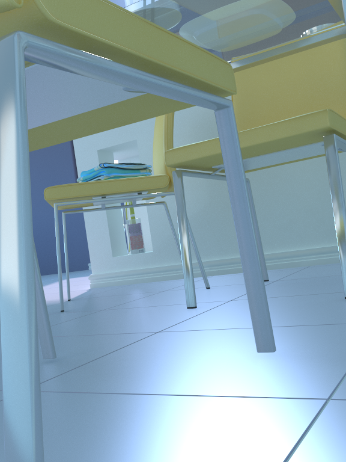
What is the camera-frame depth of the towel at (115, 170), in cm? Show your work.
Edges: (80, 173), (151, 170)
True size across the view ≈ 24.1 cm
Size in pixels = √((151 − 80)² + (173 − 170)²) = 71 px
Focal length ≈ 530 px
Depth = focal length × true size ÷ size in pixels = 530 × 24.1 ÷ 71 = 179.9 cm
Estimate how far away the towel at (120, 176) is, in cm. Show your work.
Edges: (82, 179), (151, 172)
True size across the view ≈ 23.4 cm
Size in pixels = √((151 − 82)² + (179 − 172)²) = 69 px
Depth = focal length × true size ÷ size in pixels = 530 × 23.4 ÷ 69 = 179.7 cm
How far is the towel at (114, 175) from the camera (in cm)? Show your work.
Edges: (79, 176), (151, 169)
True size across the view ≈ 24.8 cm
Size in pixels = √((151 − 79)² + (176 − 169)²) = 72 px
Depth = focal length × true size ÷ size in pixels = 530 × 24.8 ÷ 72 = 182.6 cm
